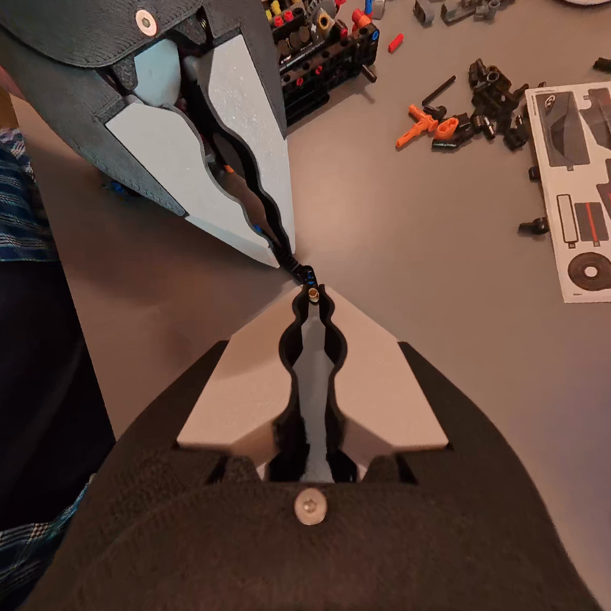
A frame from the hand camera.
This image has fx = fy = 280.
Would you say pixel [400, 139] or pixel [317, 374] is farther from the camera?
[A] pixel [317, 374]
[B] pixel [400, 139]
[B]
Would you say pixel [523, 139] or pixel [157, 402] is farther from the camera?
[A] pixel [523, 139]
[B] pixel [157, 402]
[A]
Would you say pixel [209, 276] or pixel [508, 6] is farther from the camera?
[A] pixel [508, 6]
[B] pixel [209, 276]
[A]
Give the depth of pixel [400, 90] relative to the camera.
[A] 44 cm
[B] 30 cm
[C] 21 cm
[C]
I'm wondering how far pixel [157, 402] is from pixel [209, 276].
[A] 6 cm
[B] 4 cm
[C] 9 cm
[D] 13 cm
[D]
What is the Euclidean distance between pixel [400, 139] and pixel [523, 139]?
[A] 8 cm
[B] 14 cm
[A]
